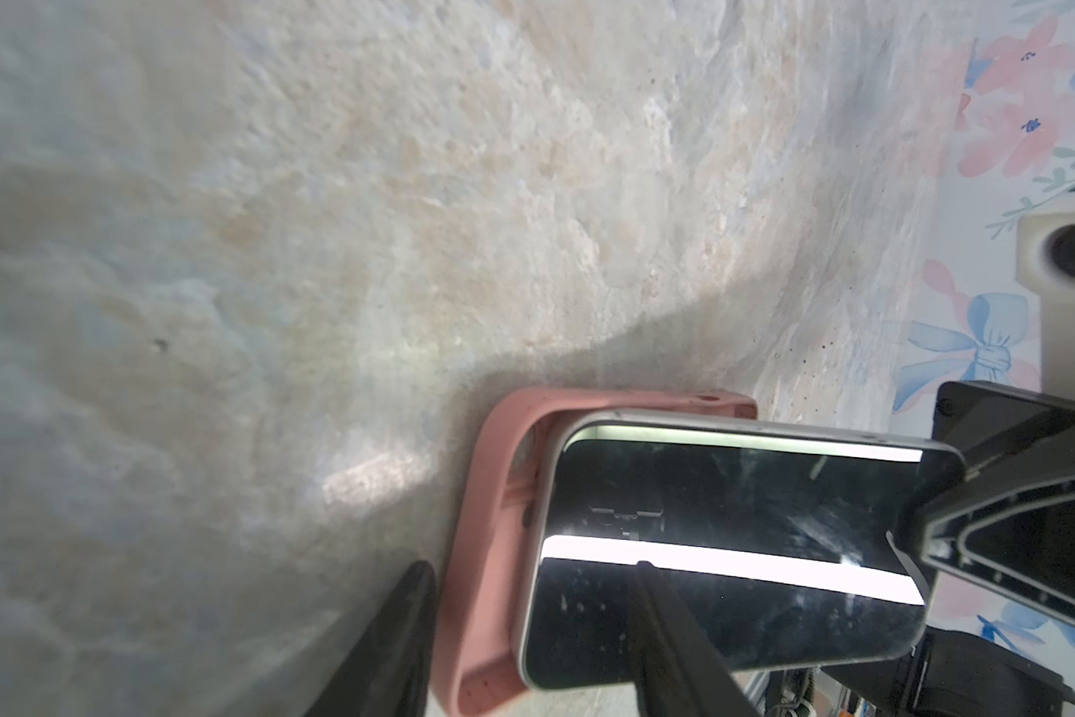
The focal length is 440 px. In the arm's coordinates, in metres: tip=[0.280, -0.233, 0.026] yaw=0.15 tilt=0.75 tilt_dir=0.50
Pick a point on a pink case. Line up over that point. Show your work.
Pink case: at (474, 676)
Spot straight below the gripper: (502, 563)
Error right in the image ≈ -0.007 m
Error up in the image ≈ -0.026 m
Image right, in the arm's axes = (cos(yaw), sin(yaw)) = (cos(0.15), sin(0.15)) = (0.989, 0.149)
Image up, in the arm's axes = (-sin(yaw), cos(yaw)) = (-0.149, 0.989)
Move = error right × image right + error up × image up = -0.007 × (0.989, 0.149) + (-0.026) × (-0.149, 0.989) = (-0.003, -0.027) m
Goal = tip + move = (0.280, -0.233) + (-0.003, -0.027) = (0.277, -0.260) m
Distance to move = √((-0.003)² + (-0.027)²) = 0.027 m
Lined up already (within 0.02 m)? 0.027 ≥ 0.02, so no
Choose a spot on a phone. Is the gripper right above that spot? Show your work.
Phone: at (762, 511)
Spot straight below the gripper: (502, 563)
Error right in the image ≈ 0.066 m
Error up in the image ≈ -0.002 m
Image right, in the arm's axes = (cos(yaw), sin(yaw)) = (cos(0.15), sin(0.15)) = (0.989, 0.149)
Image up, in the arm's axes = (-sin(yaw), cos(yaw)) = (-0.149, 0.989)
Move = error right × image right + error up × image up = 0.066 × (0.989, 0.149) + (-0.002) × (-0.149, 0.989) = (0.066, 0.008) m
Goal = tip + move = (0.280, -0.233) + (0.066, 0.008) = (0.346, -0.225) m
Distance to move = √(0.066² + 0.008²) = 0.066 m
Lined up (within 0.02 m)? 0.066 ≥ 0.02, so no
